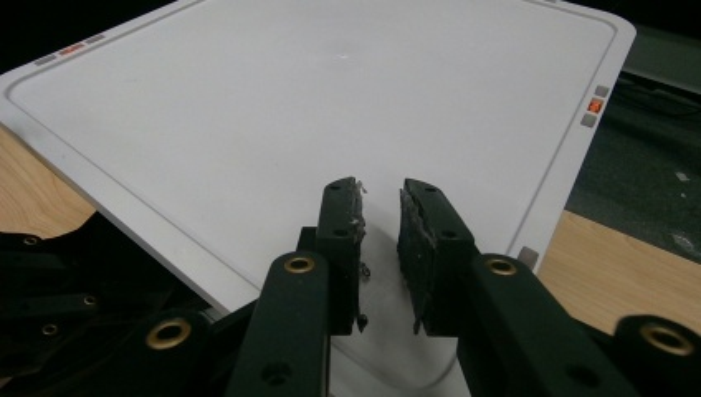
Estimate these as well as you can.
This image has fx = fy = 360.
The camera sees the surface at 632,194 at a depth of 122cm.
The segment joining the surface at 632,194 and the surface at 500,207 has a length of 142cm.
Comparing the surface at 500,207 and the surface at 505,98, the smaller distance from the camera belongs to the surface at 500,207.
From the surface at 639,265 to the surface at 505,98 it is 24cm.
